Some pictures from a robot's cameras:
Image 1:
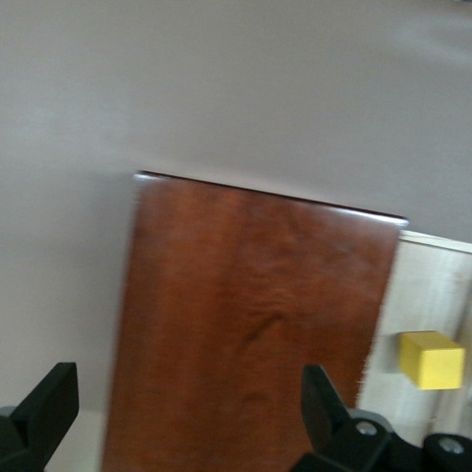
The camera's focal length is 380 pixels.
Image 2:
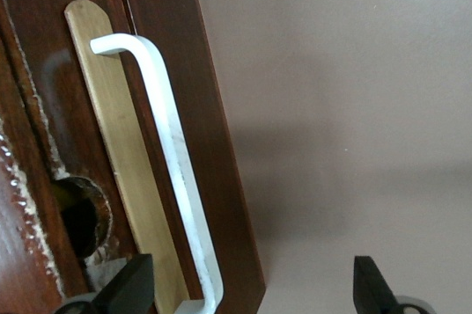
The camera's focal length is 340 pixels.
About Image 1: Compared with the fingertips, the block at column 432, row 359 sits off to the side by 26 cm right.
